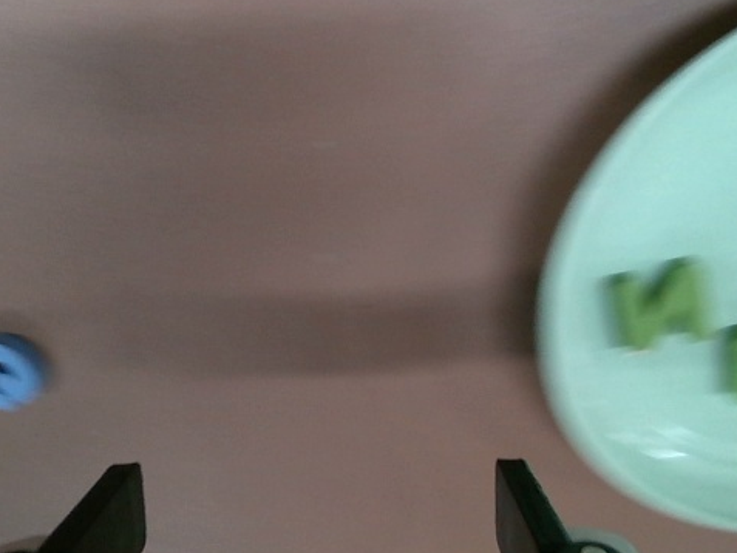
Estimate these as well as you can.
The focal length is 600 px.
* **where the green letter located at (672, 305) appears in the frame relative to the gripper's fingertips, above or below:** Above.
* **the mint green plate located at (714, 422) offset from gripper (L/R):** Right 6 inches.
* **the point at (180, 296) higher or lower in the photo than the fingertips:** Higher.
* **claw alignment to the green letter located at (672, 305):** Right 5 inches; up 1 inch.
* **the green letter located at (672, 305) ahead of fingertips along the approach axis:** 2 inches.
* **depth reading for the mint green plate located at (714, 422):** 9 inches.
